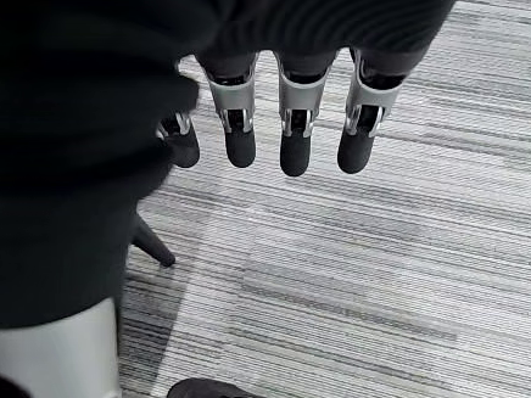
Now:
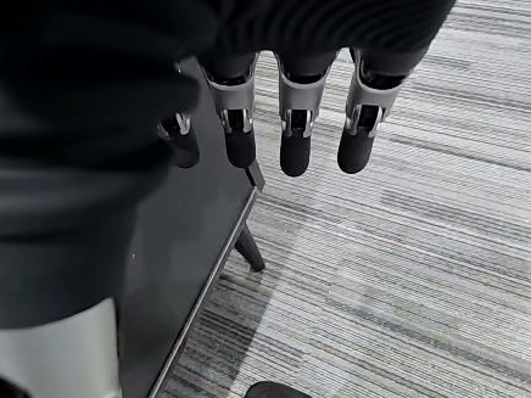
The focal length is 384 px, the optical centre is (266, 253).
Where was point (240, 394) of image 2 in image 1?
[161, 397]
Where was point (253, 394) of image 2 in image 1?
[175, 395]
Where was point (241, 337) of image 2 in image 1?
[157, 338]
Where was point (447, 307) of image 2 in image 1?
[354, 276]
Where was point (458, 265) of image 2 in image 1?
[361, 236]
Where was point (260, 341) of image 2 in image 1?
[177, 339]
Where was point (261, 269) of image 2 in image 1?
[171, 264]
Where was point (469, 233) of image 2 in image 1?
[368, 204]
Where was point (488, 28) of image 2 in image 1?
hidden
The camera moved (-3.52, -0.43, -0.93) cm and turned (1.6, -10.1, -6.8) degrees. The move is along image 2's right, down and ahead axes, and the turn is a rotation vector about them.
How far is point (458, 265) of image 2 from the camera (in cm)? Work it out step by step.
Same point in image 1: (361, 236)
Lens distortion: small
Without the rotation = (361, 236) rotated by (-1.6, 10.1, 6.8) degrees = (438, 262)
Disparity in x = 438 - 458 = -20 px
Pixels from centre = 438 - 266 = 172 px
Depth = (focal length × move right - pixels from centre × move ahead) / disparity = (384 × (-3.52) - 172 × (-0.93)) / (-20) = (-1351.68 - (-159.96)) / (-20) = -1191.72 / (-20) = 59.6 cm
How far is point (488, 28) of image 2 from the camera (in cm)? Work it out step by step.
Same point in image 1: hidden, so can't triangulate
Estimated depth ≈ 75.3 cm
